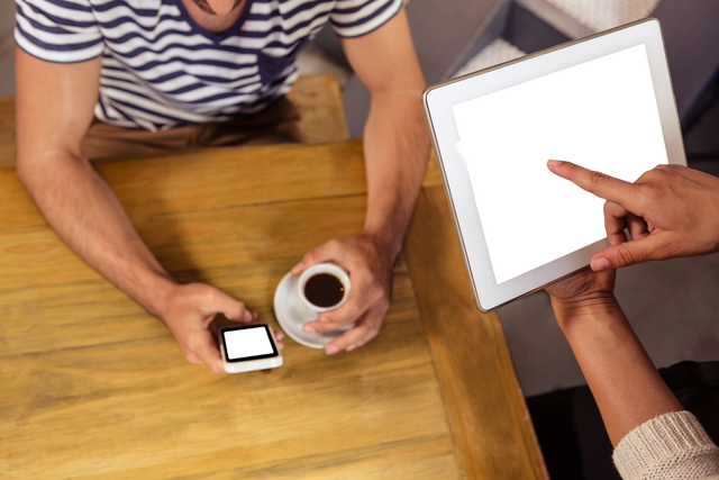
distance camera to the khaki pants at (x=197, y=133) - 36.6 inches
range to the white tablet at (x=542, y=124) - 21.4 inches
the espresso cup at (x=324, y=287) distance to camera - 27.1 inches
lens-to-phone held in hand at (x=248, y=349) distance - 25.0 inches
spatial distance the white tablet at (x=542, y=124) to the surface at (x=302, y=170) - 13.6 inches
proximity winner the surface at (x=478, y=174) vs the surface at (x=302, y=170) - the surface at (x=478, y=174)
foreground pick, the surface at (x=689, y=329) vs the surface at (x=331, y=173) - the surface at (x=689, y=329)
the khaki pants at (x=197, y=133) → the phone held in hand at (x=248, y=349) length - 17.1 inches
